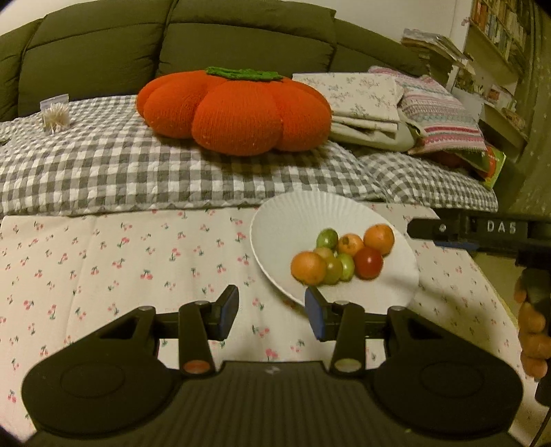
Q: camera to the point at (448, 268) distance pls
(in centimetres) No need to be exact.
A: Approximately 34 cm.
Q: From the camera's point of view, is the point at (458, 143) more than 120 cm away? Write 1 for yes and 0 for no.
A: 0
Q: What is the distance between the camera and the point at (304, 97), in centimetres? No need to be exact.
A: Approximately 37 cm.
